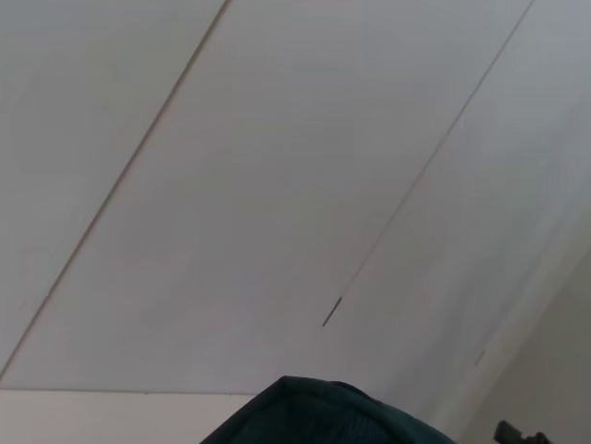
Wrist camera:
- What's the 3D distance pixel (304,24) to pixel (267,39)?
- 0.036 meters
- Find out if pixel (232,380) is farther than 0.4 meters from the camera
- yes
- checking depth order, pixel (60,389) or pixel (144,388) nearer the camera?
- pixel (60,389)
- Estimate how far from the lens pixel (304,24) is.
- 0.435 meters
- Which is the more distant of pixel (267,39) and pixel (423,311)?
- pixel (423,311)
